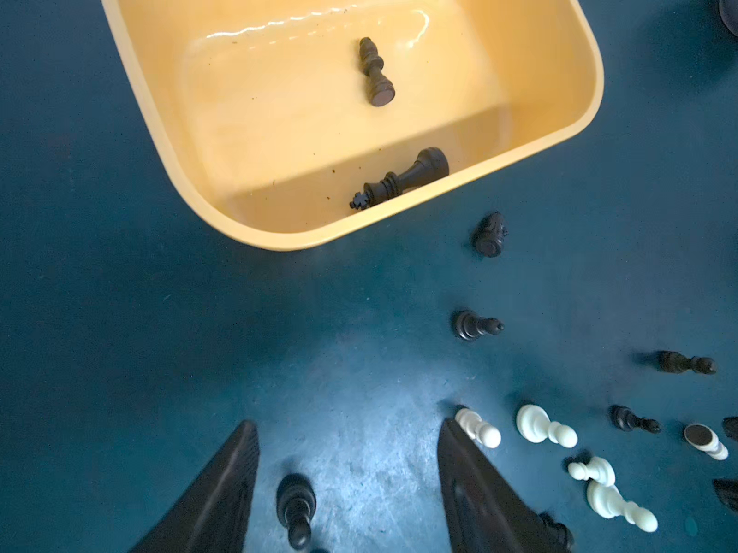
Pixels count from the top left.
- point (x=484, y=209) camera depth: 0.227m.
- point (x=305, y=483) / point (x=150, y=126) distance: 0.177m.
- point (x=139, y=537) z-depth: 0.146m.
- d(point (x=484, y=209), point (x=547, y=216)): 0.053m.
- depth of point (x=547, y=216): 0.242m.
- distance camera to point (x=305, y=483): 0.170m.
- front-most of point (x=150, y=126), point (x=301, y=353): Point (x=150, y=126).
- depth at point (x=457, y=435): 0.088m.
